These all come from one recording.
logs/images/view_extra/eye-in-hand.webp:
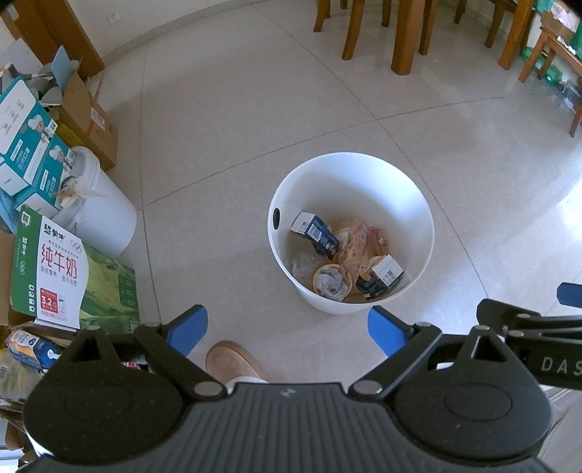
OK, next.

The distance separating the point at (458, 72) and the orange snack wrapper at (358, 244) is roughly 41.3 inches.
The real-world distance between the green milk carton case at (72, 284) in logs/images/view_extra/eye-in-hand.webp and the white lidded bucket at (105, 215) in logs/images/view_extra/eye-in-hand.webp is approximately 8.9 inches.
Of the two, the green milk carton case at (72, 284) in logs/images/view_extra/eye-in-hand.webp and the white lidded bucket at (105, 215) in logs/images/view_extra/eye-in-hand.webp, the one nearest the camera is the green milk carton case.
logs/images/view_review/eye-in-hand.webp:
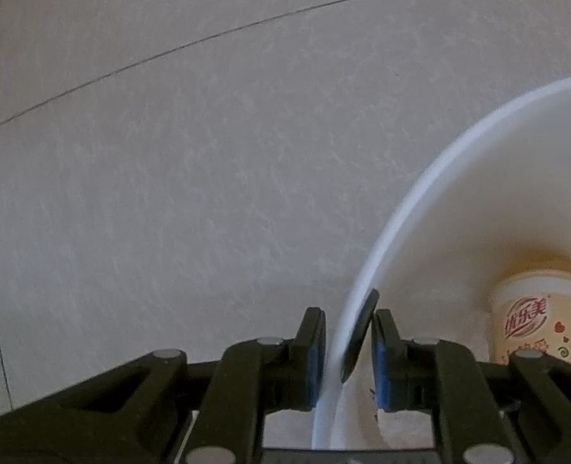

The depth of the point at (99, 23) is 18.2 inches.
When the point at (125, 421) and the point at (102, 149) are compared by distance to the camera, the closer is the point at (125, 421).
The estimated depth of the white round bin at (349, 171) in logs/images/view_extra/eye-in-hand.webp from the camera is 16.5 inches.
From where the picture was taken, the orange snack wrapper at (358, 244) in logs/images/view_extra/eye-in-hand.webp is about 20.5 inches away.
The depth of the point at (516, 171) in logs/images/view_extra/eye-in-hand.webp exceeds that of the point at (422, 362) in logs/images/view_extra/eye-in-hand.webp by 22.9 inches.
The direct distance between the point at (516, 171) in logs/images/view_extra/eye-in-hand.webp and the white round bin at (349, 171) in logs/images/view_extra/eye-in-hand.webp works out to 28.5 inches.
